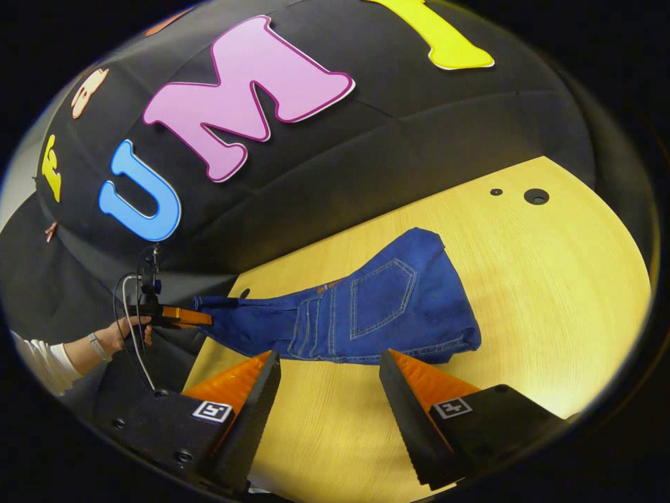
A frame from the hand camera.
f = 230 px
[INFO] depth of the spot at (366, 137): 375 mm
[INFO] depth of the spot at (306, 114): 331 mm
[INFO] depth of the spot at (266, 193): 485 mm
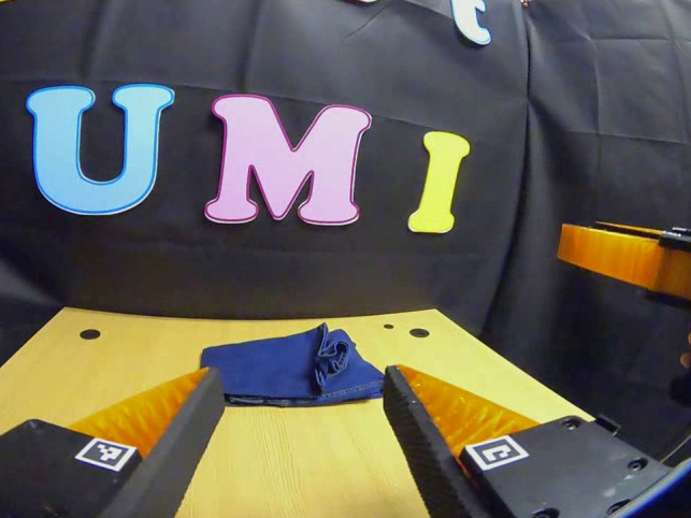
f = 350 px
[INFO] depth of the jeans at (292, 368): 707 mm
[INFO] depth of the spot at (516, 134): 959 mm
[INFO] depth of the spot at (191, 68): 584 mm
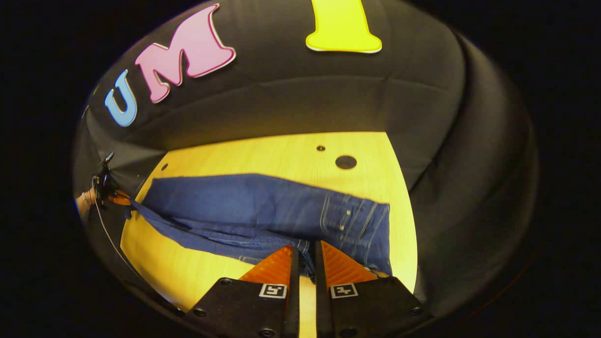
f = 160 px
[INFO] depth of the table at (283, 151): 459 mm
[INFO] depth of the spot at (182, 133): 470 mm
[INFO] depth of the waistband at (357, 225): 245 mm
